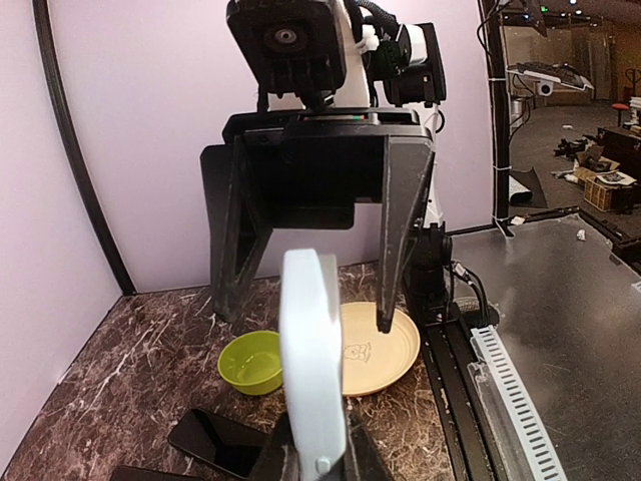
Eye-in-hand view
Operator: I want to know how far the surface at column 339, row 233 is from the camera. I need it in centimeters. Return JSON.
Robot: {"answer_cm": 79}
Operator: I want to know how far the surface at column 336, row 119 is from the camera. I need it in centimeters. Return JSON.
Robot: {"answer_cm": 16}
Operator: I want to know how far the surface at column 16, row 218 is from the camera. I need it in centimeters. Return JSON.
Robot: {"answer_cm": 53}
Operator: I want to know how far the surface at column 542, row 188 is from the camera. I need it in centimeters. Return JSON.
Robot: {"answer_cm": 267}
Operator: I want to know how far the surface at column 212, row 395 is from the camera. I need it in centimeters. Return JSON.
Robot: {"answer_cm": 49}
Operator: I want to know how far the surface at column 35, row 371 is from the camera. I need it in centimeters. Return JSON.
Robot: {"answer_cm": 51}
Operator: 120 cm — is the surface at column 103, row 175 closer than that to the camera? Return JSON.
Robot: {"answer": true}
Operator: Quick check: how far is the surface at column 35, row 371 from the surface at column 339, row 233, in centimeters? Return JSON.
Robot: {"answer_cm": 74}
